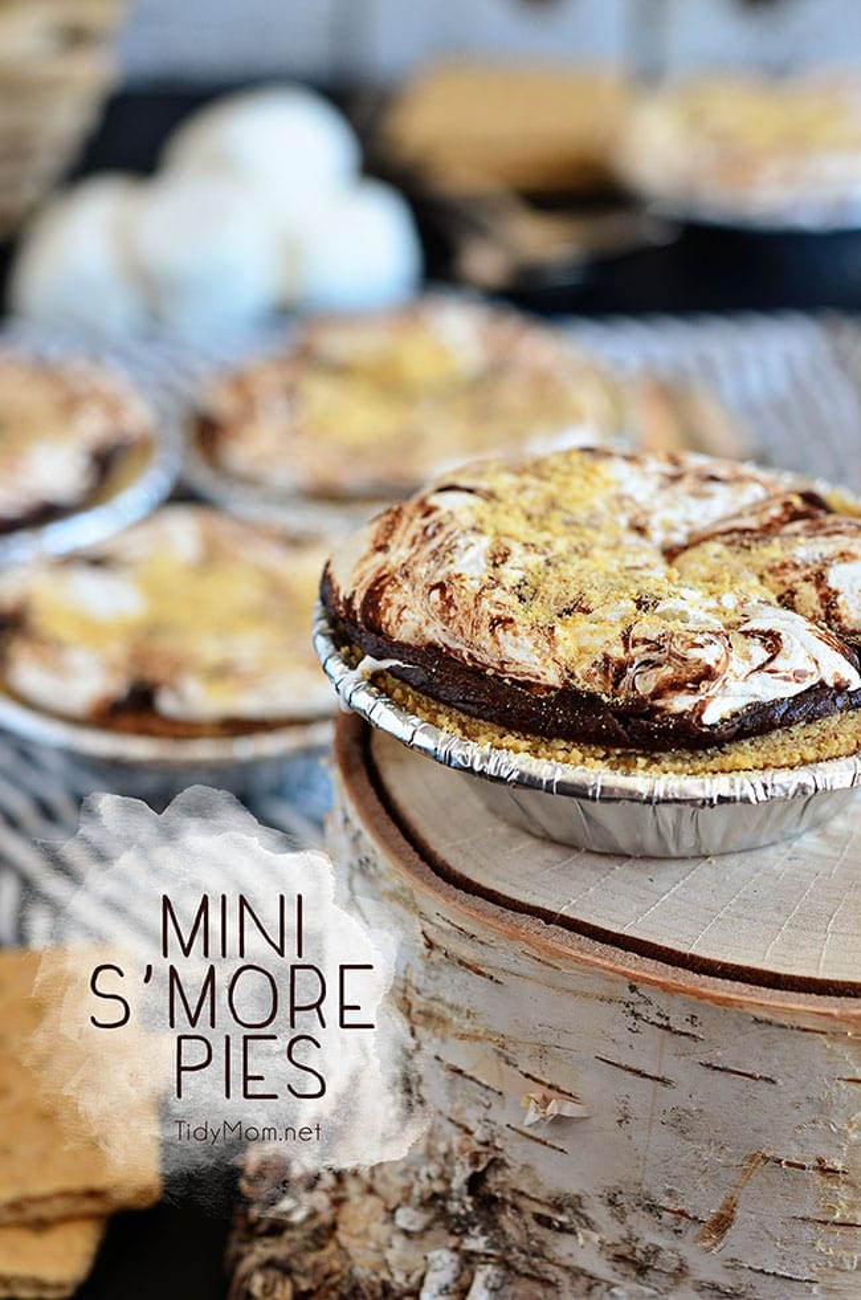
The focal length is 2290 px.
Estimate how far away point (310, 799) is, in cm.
36.1
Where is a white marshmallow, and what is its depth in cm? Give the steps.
Position in the image: (272, 145)
Edges: (174, 134), (359, 153)
Apparent size = sqrt((359 - 174)**2 + (153 - 134)**2) = 186 px
Physical size ~ 4.2 cm
Distance = focal length * physical size / apparent size = 2290 * 4.2 / 186 = 51.7 cm
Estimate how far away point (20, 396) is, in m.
0.429
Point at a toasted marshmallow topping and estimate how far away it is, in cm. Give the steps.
Position in the image: (405, 400)
Edges: (207, 424), (604, 373)
Apparent size = sqrt((604 - 207)**2 + (424 - 373)**2) = 400 px
Physical size ~ 7.6 cm
Distance = focal length * physical size / apparent size = 2290 * 7.6 / 400 = 43.5 cm
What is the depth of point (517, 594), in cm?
27.6
